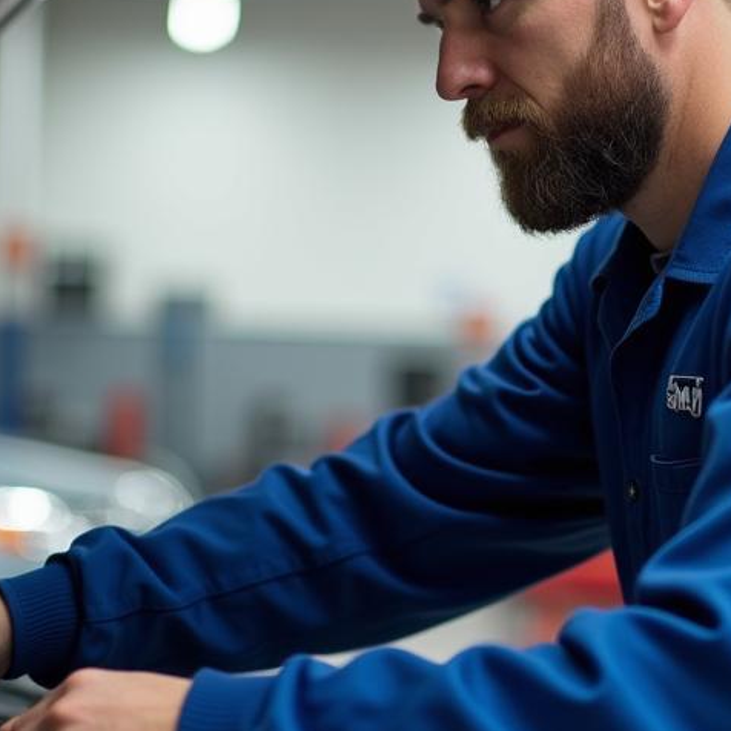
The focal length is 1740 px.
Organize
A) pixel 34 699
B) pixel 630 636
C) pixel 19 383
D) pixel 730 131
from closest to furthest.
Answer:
pixel 630 636, pixel 730 131, pixel 34 699, pixel 19 383

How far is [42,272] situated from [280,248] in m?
1.94

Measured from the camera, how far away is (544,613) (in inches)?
296

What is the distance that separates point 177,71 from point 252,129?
2.57 feet

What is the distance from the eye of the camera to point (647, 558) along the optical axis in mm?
1417

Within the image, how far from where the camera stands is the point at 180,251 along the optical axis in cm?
1416

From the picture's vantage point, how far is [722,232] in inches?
51.1

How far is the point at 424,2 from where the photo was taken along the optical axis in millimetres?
1363

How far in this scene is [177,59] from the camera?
46.7 feet

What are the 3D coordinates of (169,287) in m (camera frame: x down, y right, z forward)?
(-0.62, -1.57, 13.96)

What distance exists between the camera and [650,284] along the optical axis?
1.47m

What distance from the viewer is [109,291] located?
13994 millimetres

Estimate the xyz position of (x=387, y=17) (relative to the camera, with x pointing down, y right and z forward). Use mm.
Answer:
(-2873, 184, 14313)

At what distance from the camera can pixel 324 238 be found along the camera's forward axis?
1417 centimetres

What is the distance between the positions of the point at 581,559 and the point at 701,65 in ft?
2.05

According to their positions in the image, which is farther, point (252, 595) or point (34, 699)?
point (34, 699)

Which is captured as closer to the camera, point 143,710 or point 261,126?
point 143,710

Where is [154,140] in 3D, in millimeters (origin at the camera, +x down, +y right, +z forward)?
(-1839, -1725, 14189)

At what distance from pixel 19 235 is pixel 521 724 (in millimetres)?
12518

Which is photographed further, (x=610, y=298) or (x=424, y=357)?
(x=424, y=357)

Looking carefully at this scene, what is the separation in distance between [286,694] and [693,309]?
0.54m

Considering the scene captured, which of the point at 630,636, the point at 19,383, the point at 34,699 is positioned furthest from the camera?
the point at 19,383

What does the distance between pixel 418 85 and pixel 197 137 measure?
1.86 m
